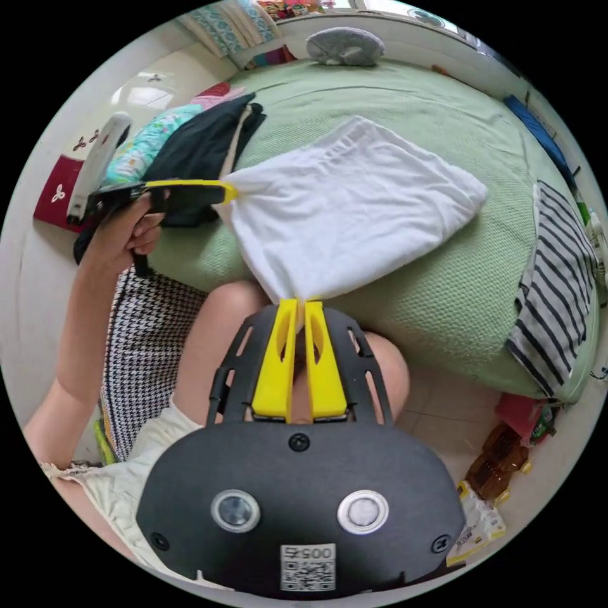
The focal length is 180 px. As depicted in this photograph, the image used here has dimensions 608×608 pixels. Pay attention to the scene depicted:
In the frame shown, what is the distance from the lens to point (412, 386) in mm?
586

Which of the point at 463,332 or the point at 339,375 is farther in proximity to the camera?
the point at 463,332

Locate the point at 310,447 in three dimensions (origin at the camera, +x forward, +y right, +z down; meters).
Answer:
(0.043, 0.001, 0.042)

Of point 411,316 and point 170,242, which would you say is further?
point 170,242

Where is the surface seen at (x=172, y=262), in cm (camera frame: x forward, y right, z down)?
(36.6, -33.9, -11.5)

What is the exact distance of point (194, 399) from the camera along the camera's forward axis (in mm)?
225

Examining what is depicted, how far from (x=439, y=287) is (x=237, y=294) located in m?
0.269

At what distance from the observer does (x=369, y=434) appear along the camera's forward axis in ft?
0.149

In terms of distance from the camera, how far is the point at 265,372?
72 millimetres

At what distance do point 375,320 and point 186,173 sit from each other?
44.9 centimetres

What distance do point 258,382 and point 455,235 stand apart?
28.8 centimetres

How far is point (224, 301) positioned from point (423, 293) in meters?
0.263

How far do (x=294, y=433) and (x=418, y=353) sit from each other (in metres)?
0.251

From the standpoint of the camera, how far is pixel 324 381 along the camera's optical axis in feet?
0.229

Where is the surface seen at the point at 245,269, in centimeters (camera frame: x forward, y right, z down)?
(28.8, -10.4, -6.6)

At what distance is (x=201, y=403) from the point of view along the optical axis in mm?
221

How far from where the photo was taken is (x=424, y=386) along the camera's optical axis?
57.3 cm

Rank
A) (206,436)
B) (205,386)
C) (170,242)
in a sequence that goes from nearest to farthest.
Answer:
1. (206,436)
2. (205,386)
3. (170,242)

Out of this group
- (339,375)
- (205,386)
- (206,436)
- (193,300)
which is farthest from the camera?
(193,300)

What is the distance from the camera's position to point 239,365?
7.4cm

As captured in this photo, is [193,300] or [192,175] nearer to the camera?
[192,175]

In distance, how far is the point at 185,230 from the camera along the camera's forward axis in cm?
33.2

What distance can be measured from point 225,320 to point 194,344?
0.233 ft
